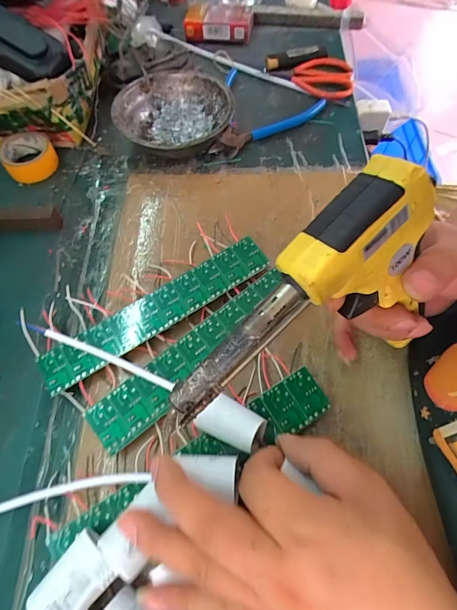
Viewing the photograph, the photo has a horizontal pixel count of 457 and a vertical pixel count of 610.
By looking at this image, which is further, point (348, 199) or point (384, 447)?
point (384, 447)

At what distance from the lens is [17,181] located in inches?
15.32

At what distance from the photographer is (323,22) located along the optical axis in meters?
0.52

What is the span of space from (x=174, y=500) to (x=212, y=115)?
1.299 feet

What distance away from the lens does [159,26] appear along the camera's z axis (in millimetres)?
489

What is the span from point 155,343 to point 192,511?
5.63 inches

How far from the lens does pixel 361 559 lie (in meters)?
0.16

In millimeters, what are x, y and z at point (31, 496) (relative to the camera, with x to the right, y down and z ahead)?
(-133, 130, 242)

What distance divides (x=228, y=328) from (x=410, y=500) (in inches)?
6.80

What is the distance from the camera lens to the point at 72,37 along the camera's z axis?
38.1 centimetres

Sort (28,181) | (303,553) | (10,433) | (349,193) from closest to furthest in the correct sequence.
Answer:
(303,553)
(349,193)
(10,433)
(28,181)

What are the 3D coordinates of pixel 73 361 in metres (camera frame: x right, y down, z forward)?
(-0.121, 0.044, 0.280)

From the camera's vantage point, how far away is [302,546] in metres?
0.16

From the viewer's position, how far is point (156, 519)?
0.19 meters

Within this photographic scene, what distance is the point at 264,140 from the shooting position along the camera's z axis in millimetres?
410

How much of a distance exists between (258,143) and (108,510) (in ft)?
1.25

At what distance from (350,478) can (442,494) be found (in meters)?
0.09

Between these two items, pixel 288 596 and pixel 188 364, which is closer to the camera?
pixel 288 596

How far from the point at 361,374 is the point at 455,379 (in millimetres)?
67

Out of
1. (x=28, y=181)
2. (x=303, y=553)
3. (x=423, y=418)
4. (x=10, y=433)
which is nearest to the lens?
(x=303, y=553)

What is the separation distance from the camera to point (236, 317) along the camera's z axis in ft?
0.96

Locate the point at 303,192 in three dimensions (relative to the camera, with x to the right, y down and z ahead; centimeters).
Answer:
(7.8, -11.7, 37.2)

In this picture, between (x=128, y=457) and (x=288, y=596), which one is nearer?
(x=288, y=596)
